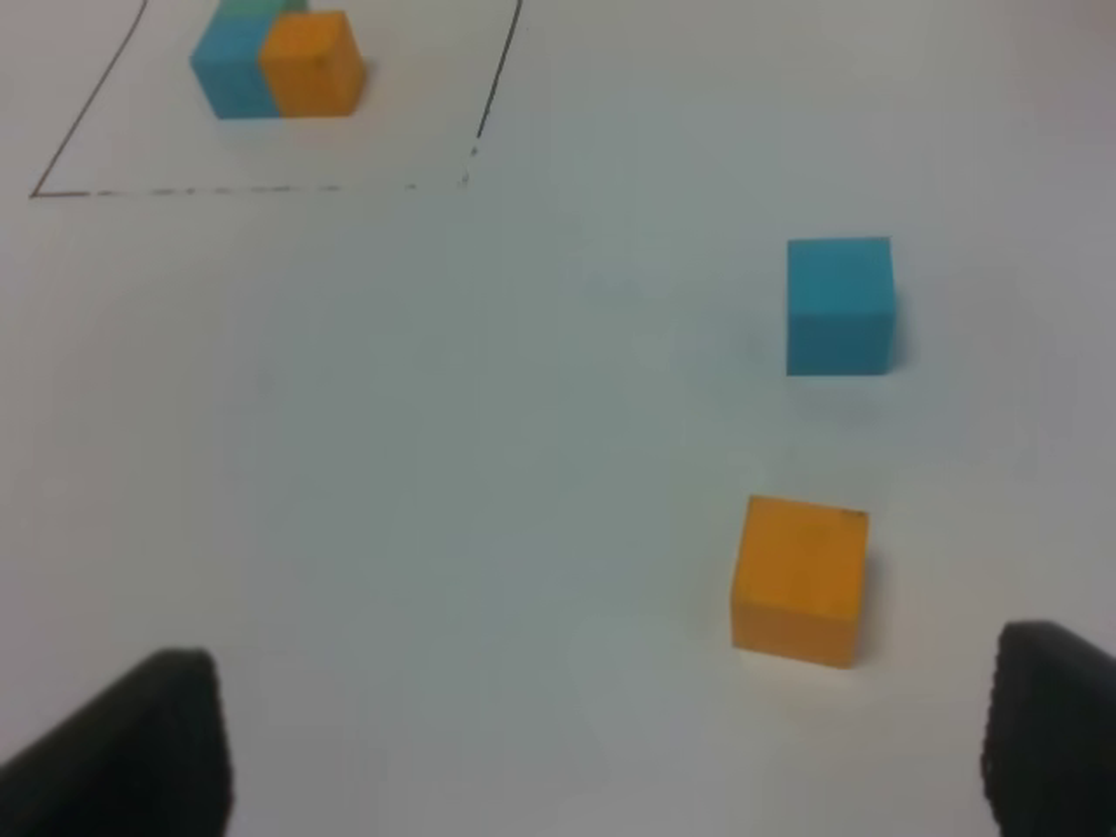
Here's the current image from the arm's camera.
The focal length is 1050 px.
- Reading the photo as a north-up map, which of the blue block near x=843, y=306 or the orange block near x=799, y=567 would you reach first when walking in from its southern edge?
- The orange block
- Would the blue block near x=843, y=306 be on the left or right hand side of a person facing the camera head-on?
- Left
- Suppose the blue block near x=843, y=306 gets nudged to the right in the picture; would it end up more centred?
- No
